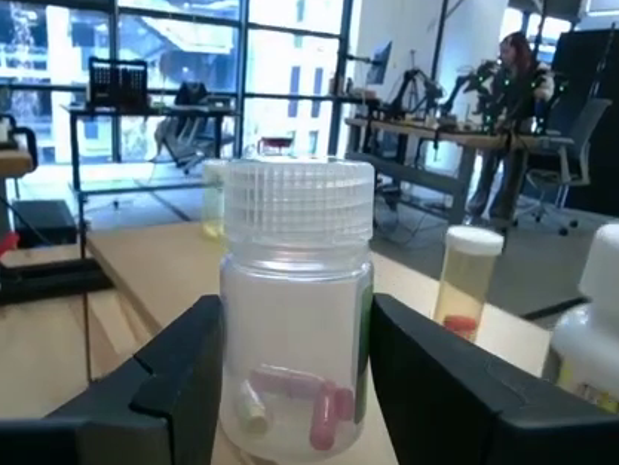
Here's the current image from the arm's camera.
Between the surface at x=208, y=86 and the surface at x=24, y=131, the one that comes first in depth is the surface at x=24, y=131.
From the viewpoint, the surface at x=318, y=49 is farther than the surface at x=576, y=15 by approximately 1.0 m.
Relative to the camera, the surface at x=2, y=407 sits at a depth of 0.4 m.
The distance between the camera and the surface at x=223, y=2 comes out to 4.8 m.
The distance separating the surface at x=223, y=2 and the surface at x=576, y=15 is roughly 3.2 m.
